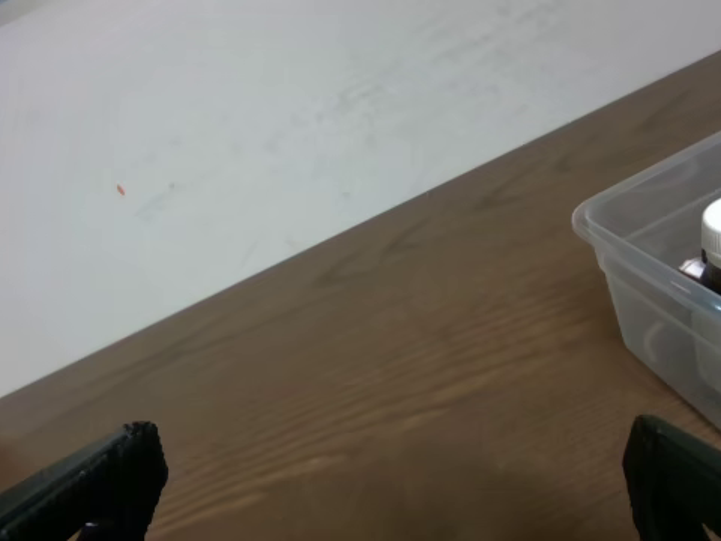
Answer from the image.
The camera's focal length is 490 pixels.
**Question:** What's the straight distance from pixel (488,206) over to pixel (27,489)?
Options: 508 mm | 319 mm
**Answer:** 508 mm

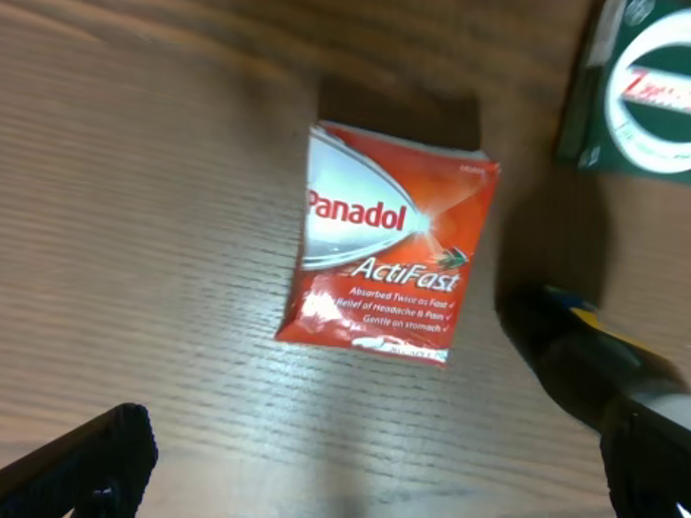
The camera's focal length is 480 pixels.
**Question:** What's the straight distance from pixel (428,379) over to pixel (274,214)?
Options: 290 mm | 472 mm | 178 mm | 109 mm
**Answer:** 109 mm

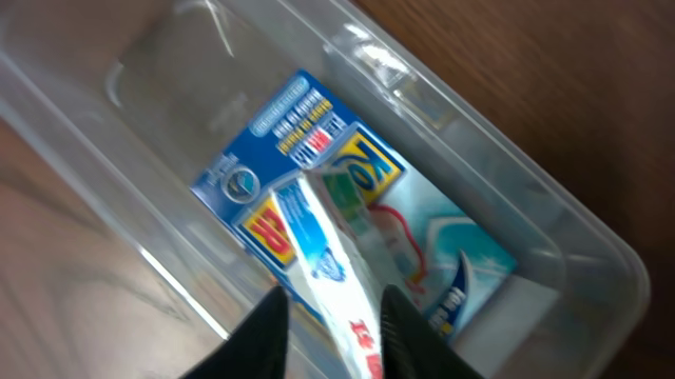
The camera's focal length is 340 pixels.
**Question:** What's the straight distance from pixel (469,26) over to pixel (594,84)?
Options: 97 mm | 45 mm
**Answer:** 97 mm

